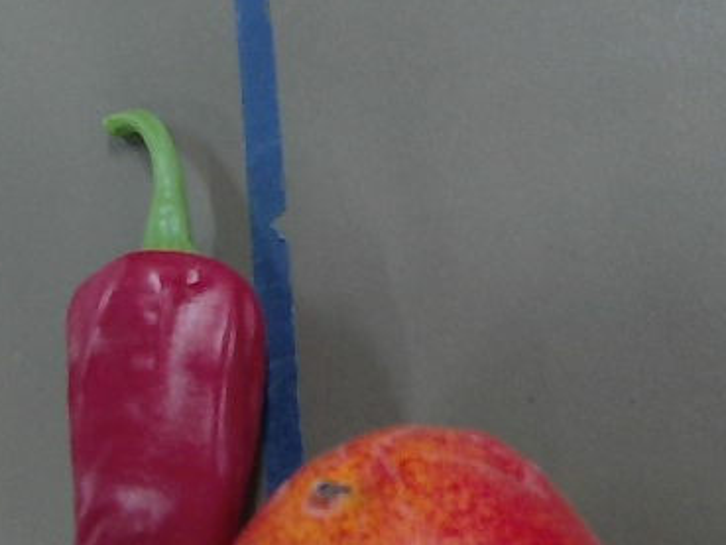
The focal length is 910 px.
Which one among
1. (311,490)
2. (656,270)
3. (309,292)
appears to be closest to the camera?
(311,490)

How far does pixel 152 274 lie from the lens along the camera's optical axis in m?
0.197

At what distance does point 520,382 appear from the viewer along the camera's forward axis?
0.668 ft

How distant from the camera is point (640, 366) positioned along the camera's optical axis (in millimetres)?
197

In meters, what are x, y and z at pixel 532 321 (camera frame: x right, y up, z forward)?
(0.038, -0.011, 0.205)

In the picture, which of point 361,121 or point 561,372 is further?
point 361,121

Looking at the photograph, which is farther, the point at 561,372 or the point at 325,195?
the point at 325,195

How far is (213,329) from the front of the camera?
19.3 centimetres

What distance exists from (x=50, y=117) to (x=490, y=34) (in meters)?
0.122

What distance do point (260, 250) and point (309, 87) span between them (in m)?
0.043

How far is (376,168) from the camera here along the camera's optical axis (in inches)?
8.63

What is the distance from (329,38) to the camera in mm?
227

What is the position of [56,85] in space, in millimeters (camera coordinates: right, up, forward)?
(-85, 52, 248)

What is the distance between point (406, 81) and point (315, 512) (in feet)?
0.375

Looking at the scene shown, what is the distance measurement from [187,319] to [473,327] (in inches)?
2.51

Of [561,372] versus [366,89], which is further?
[366,89]

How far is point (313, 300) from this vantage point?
21.9 cm

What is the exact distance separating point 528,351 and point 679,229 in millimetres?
43

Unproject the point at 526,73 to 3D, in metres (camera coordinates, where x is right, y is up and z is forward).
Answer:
(0.039, 0.047, 0.212)

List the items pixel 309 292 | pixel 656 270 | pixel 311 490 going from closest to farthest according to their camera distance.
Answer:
pixel 311 490
pixel 656 270
pixel 309 292

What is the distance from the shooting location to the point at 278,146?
22.7 centimetres

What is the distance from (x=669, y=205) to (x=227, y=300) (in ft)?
0.325

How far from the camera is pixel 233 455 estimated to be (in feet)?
0.619
